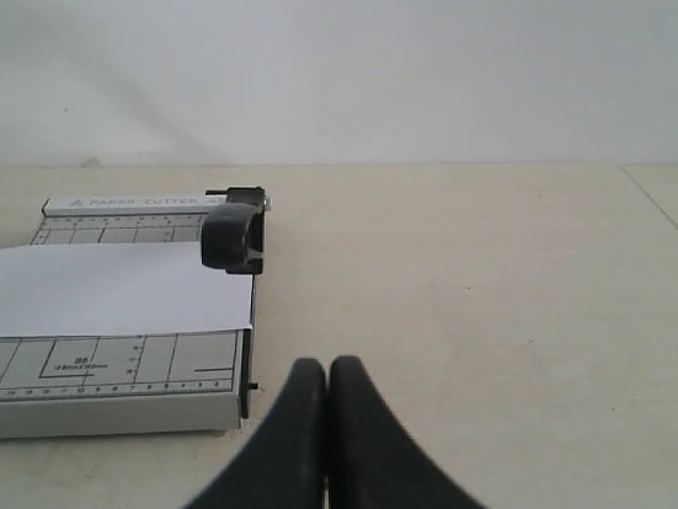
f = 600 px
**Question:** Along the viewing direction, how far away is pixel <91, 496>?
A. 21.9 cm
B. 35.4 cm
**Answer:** B

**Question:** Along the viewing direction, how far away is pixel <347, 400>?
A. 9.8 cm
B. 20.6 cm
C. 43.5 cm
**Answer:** A

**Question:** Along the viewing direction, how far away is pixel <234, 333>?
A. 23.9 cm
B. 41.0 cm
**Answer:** B

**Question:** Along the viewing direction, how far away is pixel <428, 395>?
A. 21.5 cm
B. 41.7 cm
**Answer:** B

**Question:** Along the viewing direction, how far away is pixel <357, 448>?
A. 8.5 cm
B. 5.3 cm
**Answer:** A

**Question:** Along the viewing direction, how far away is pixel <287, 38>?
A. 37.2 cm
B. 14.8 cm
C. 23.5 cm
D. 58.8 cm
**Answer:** D

